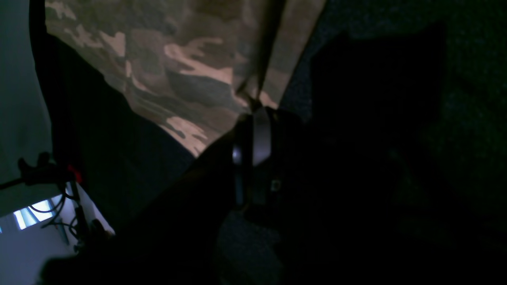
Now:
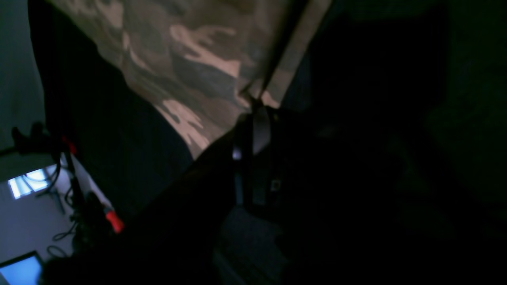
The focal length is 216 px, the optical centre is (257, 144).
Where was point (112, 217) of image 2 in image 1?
hidden
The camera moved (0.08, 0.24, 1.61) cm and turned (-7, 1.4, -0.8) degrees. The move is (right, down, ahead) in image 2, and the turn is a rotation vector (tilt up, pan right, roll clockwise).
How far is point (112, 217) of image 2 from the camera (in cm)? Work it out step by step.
In image 1: hidden, so can't triangulate
Depth ≈ 41.4 cm
